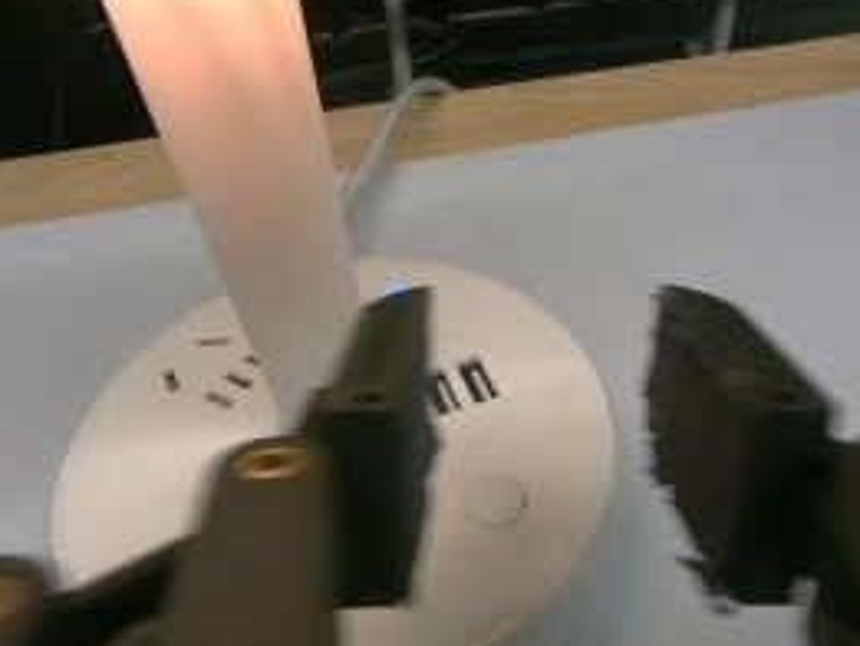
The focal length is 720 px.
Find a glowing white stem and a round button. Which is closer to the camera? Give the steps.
Glowing white stem: pixel (222, 140), depth: about 9.6 cm
Round button: pixel (495, 502), depth: about 13.6 cm
Compare the depths: 9.6 < 13.6
Closer: glowing white stem
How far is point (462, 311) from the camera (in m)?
0.175
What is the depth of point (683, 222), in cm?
24.7
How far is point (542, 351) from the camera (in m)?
0.165
